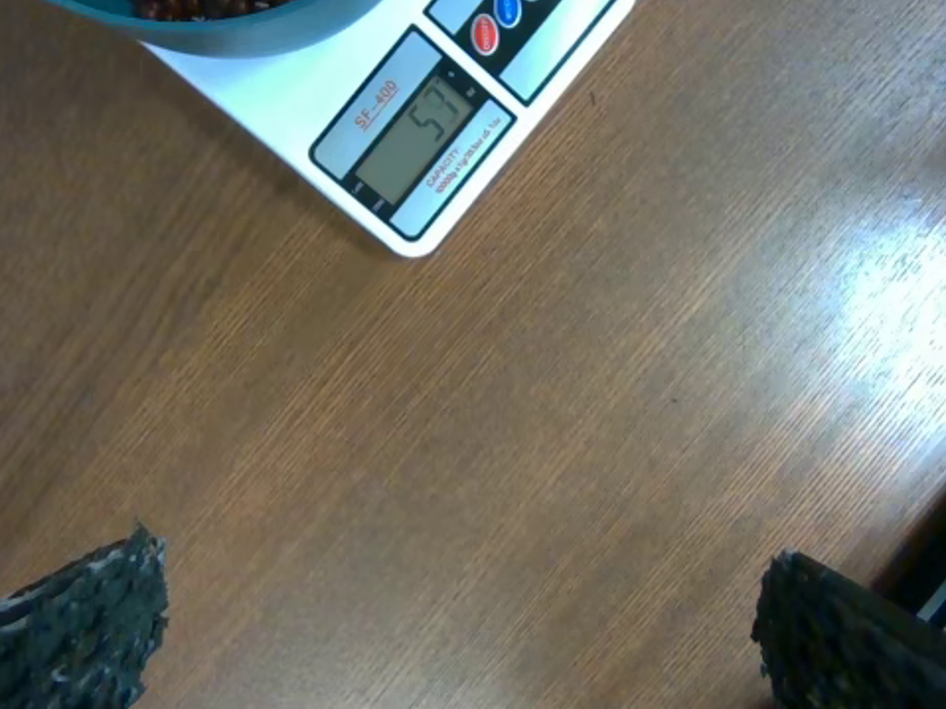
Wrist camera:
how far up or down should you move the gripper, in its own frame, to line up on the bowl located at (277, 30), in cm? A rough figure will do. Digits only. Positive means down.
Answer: -8
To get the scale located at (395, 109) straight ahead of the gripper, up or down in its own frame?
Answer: up
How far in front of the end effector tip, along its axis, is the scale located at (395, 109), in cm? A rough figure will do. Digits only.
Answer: 20
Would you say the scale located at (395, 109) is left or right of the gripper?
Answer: left
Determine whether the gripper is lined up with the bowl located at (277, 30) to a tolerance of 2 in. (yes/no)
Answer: No
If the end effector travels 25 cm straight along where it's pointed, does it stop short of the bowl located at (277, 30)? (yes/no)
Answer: No
